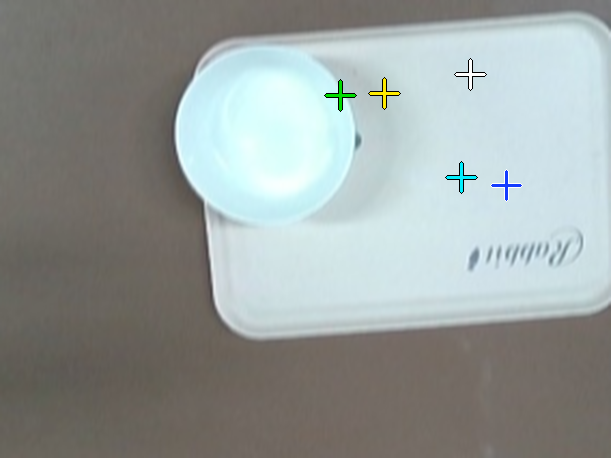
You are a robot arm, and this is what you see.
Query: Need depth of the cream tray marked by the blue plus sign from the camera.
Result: About 602 mm
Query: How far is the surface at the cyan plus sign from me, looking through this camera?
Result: About 603 mm
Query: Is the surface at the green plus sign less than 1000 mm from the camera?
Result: Yes
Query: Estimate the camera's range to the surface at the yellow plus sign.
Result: About 595 mm
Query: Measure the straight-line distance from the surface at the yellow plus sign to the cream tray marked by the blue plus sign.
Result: About 112 mm
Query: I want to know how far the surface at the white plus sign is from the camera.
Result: About 589 mm
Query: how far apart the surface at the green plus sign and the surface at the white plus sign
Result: About 104 mm
